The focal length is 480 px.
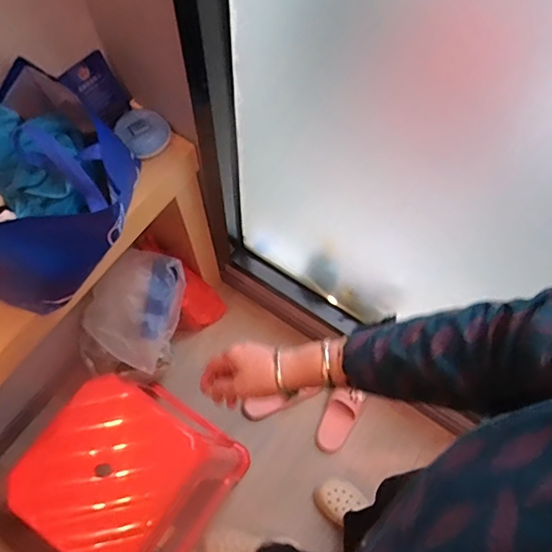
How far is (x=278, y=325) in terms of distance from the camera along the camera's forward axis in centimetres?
132.0

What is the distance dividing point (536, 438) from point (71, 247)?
615 mm

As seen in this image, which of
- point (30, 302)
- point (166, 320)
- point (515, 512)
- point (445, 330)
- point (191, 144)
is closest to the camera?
point (515, 512)

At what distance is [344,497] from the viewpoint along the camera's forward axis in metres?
1.115

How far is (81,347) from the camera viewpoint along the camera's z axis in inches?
43.44

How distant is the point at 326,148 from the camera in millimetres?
774

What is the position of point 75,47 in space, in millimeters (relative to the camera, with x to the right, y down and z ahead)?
(-315, -358, 748)

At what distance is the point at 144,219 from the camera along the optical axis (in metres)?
0.923

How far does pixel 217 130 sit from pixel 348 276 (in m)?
0.412

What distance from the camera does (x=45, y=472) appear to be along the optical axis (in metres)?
0.825

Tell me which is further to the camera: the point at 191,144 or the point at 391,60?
the point at 191,144

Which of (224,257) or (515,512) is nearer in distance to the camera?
(515,512)

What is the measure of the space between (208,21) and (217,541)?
3.373 ft

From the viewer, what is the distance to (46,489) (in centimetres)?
81.2

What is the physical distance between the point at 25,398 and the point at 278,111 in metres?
0.822

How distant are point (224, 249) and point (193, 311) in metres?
0.189

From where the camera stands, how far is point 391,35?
57.6cm

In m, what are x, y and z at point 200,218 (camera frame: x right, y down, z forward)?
(-0.166, -0.126, 1.045)

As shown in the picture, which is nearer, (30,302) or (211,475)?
(30,302)

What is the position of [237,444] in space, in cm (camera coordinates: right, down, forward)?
(-9.5, 41.4, 117.0)

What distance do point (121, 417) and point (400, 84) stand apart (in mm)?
747

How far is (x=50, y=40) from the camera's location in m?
0.709

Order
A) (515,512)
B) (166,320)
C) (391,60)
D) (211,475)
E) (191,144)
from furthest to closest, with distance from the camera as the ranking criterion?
(166,320)
(211,475)
(191,144)
(391,60)
(515,512)
